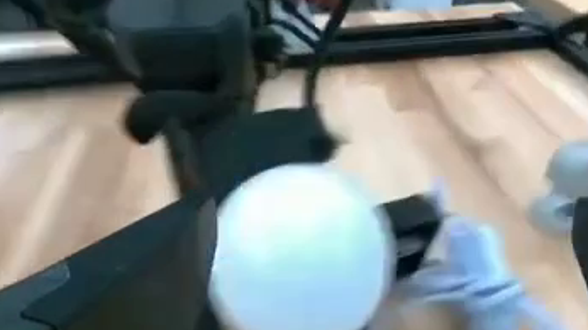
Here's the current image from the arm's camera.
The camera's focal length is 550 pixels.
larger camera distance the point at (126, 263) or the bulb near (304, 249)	The bulb near (304, 249)
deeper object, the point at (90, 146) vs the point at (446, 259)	The point at (90, 146)
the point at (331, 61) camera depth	24 in
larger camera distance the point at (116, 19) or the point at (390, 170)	The point at (390, 170)
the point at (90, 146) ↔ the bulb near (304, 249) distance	15 in
